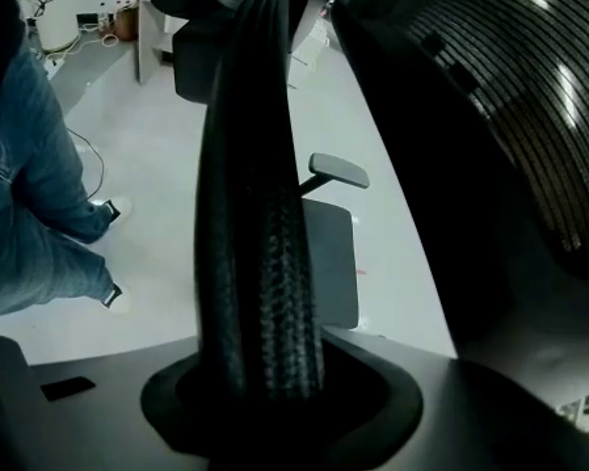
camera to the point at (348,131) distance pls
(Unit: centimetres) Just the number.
188.5
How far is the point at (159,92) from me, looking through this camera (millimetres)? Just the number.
1073
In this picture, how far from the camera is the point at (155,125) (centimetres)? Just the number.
101.7
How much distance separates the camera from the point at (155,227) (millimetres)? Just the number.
899
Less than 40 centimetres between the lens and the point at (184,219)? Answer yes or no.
no
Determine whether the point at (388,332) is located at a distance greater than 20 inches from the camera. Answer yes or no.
yes
